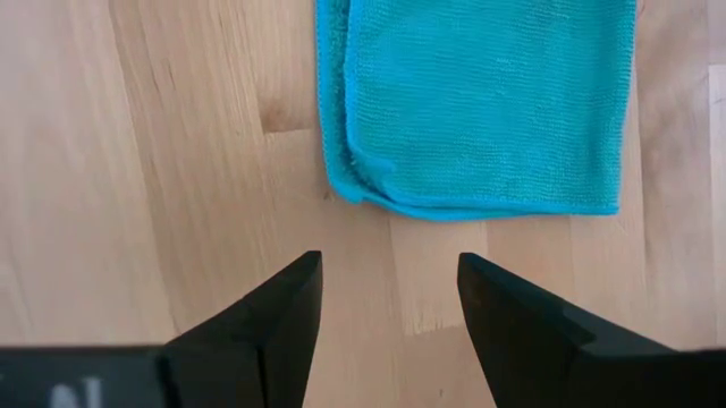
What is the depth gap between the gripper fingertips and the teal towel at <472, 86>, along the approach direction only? 7.8 cm
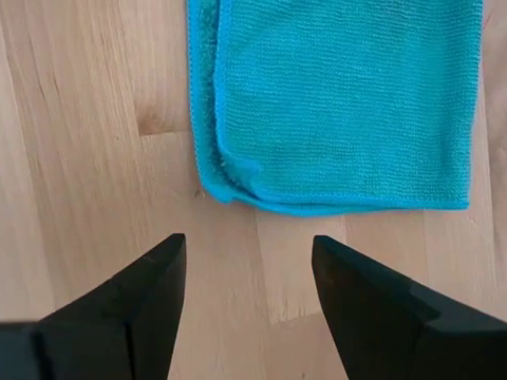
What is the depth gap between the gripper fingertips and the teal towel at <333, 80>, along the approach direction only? 8.0 cm
